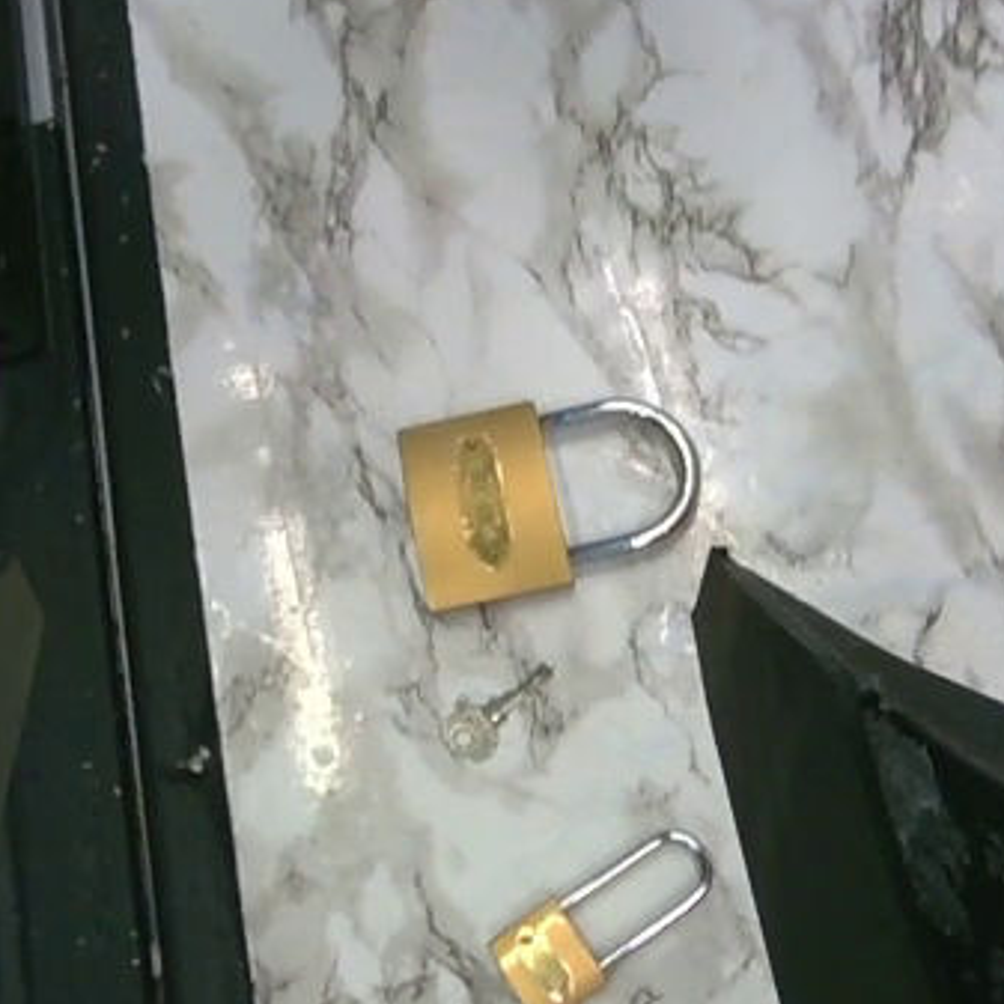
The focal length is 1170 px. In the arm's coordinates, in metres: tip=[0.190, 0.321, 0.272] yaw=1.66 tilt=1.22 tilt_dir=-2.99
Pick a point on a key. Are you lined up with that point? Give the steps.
Key: at (472, 731)
Spot straight below the gripper: (521, 754)
Gap right in the image: about -0.016 m
Gap up in the image: about 0.008 m
Image right, in the arm's axes = (cos(yaw), sin(yaw)) = (cos(1.66), sin(1.66)) = (-0.089, 0.996)
Image up, in the arm's axes = (-sin(yaw), cos(yaw)) = (-0.996, -0.089)
Move = gap right * image right + gap up * image up = -0.016 * (-0.089, 0.996) + 0.008 * (-0.996, -0.089) = (-0.007, -0.017) m
New position = tip + move = (0.190, 0.321) + (-0.007, -0.017) = (0.183, 0.304) m
Length of the move = sqrt((-0.007)^2 + (-0.017)^2) = 0.018 m
Lined up (within 0.02 m)? 0.018 < 0.02, so yes
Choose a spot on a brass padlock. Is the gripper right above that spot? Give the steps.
Brass padlock: at (552, 969)
Spot straight below the gripper: (521, 754)
Gap right in the image: about 0.007 m
Gap up in the image: about -0.065 m
Image right, in the arm's axes = (cos(yaw), sin(yaw)) = (cos(1.66), sin(1.66)) = (-0.089, 0.996)
Image up, in the arm's axes = (-sin(yaw), cos(yaw)) = (-0.996, -0.089)
Move = gap right * image right + gap up * image up = 0.007 * (-0.089, 0.996) + (-0.065) * (-0.996, -0.089) = (0.064, 0.013) m
New position = tip + move = (0.190, 0.321) + (0.064, 0.013) = (0.254, 0.334) m
Length of the move = sqrt(0.064^2 + 0.013^2) = 0.065 m
Lined up (within 0.02 m)? 0.065 >= 0.02, so no
